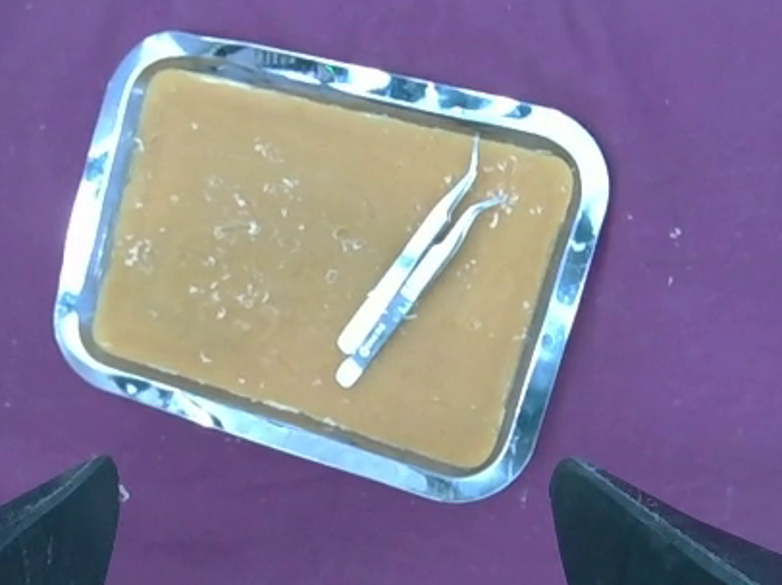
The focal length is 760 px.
1. Does aligning the hand with the tweezers at (443,231) involve moving right?
yes
2. Does aligning the hand with the cloth at (752,374) involve moving right?
yes
3. Along the approach axis only, how far from the fingertips to the tweezers at (443,231)?
21.3 cm
4. What is the depth gap between the gripper fingertips and the cloth at (752,374), along the approach direction only?
14.2 cm
